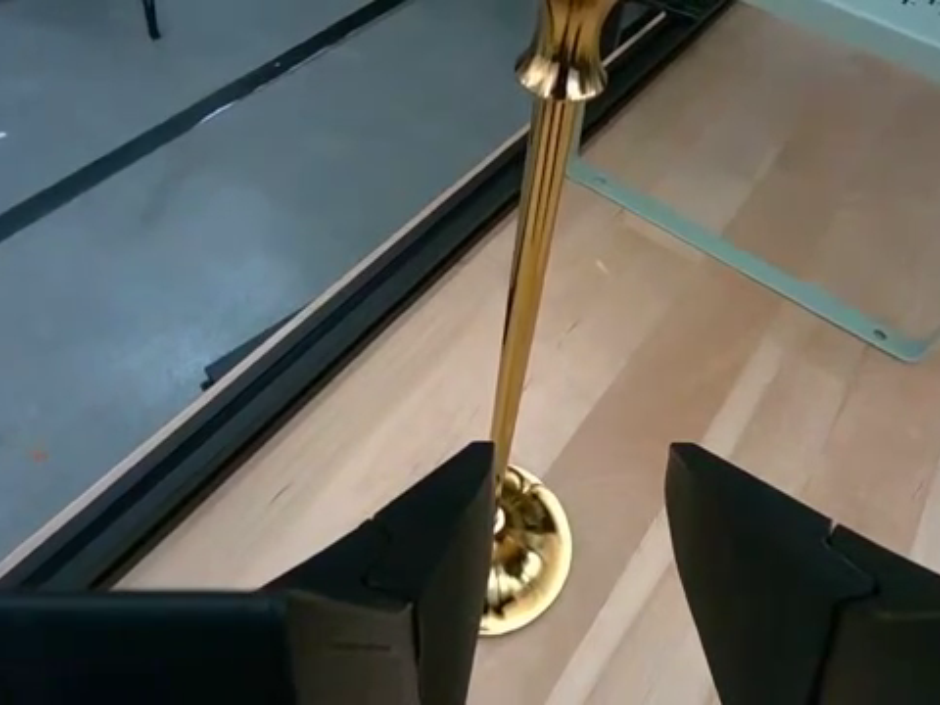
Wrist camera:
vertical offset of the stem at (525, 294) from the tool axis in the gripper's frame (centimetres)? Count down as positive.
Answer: -2.8
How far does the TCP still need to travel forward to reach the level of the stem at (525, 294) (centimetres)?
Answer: 1.4
